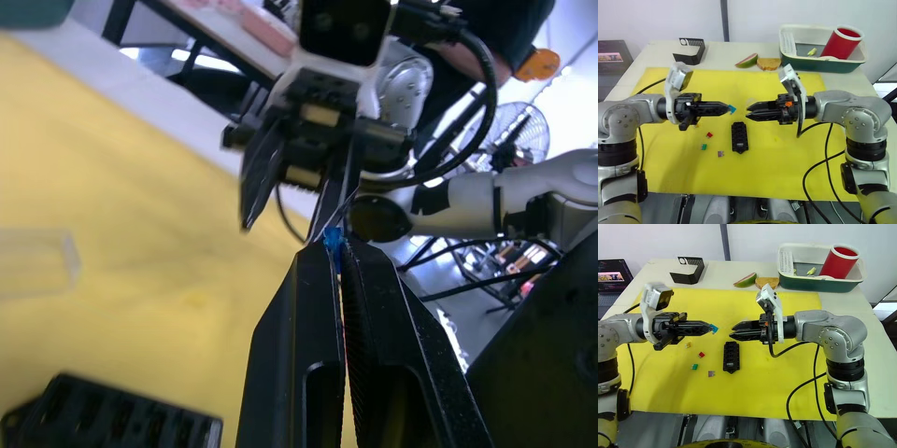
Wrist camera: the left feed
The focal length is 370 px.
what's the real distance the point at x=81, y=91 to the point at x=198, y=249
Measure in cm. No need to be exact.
25cm
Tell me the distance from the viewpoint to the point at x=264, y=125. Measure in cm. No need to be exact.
17cm
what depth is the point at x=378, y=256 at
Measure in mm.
82mm
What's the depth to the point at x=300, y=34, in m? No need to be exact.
0.18m
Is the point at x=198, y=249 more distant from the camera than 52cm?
No
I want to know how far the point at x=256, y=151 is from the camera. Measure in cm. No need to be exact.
16cm
